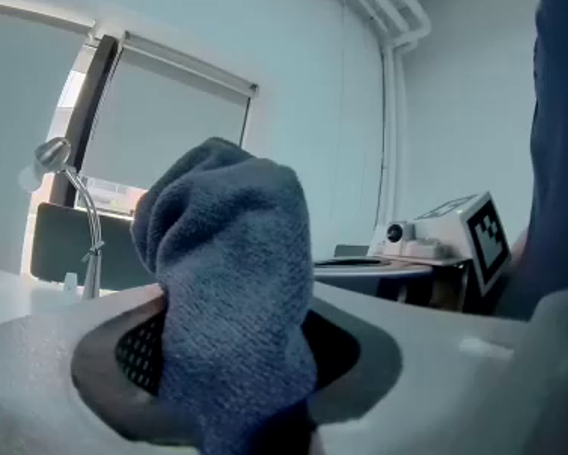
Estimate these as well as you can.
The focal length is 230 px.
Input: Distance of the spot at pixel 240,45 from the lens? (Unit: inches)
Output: Looks like 31.9 in.
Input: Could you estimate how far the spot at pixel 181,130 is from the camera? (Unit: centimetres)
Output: Maybe 89.1 cm.
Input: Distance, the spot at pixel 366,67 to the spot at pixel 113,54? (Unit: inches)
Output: approx 69.5 in
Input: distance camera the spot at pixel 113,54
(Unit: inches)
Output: Approximately 25.1 in.
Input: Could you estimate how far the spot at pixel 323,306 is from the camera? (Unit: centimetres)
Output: Roughly 9.3 cm from the viewpoint.
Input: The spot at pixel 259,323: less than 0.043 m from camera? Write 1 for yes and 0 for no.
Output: 0
